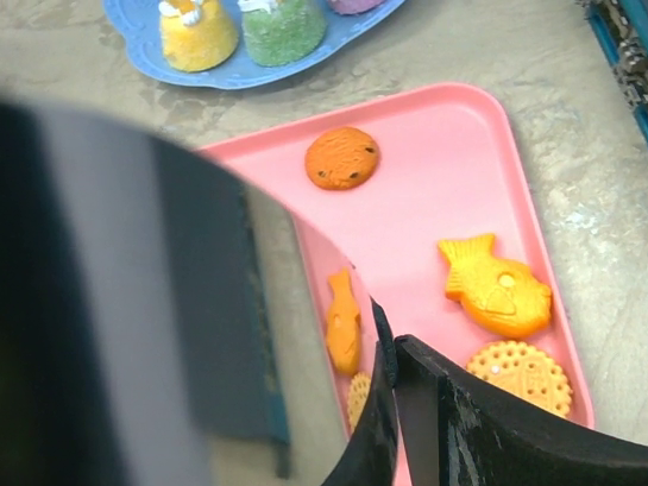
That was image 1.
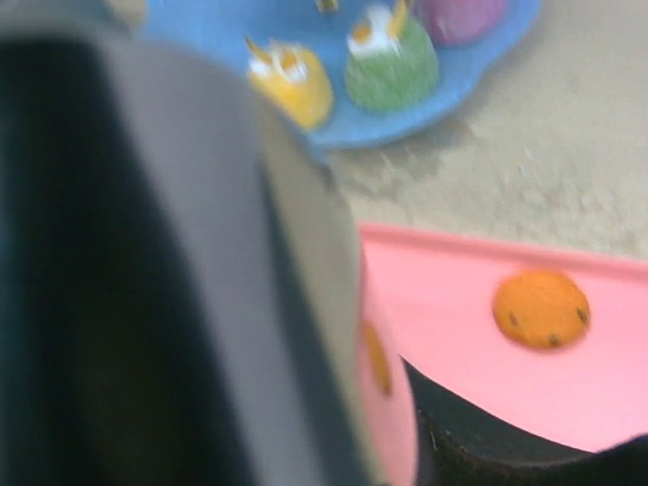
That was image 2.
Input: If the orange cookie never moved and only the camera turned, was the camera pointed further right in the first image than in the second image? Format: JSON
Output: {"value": "yes"}
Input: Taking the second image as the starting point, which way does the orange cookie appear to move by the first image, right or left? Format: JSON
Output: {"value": "left"}
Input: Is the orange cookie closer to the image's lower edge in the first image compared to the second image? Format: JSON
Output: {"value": "no"}
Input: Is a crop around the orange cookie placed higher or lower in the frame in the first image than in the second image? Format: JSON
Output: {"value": "higher"}
